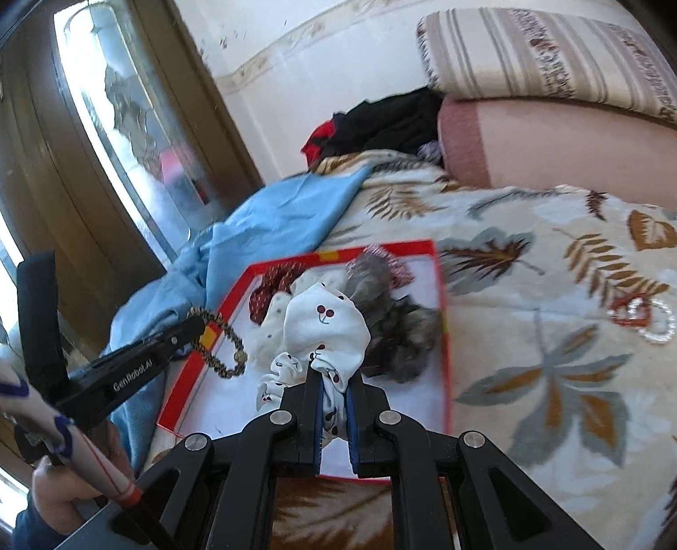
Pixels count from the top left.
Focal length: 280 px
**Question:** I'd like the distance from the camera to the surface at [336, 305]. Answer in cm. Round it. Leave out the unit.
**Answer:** 11

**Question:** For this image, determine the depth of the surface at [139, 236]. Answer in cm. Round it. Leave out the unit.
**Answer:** 77

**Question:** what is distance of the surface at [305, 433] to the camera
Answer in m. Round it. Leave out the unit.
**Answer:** 0.07

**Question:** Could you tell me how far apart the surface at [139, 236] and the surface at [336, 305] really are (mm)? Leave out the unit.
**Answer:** 978

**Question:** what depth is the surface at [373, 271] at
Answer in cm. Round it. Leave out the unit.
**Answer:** 21

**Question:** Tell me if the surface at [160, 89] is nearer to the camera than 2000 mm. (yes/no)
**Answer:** Yes.

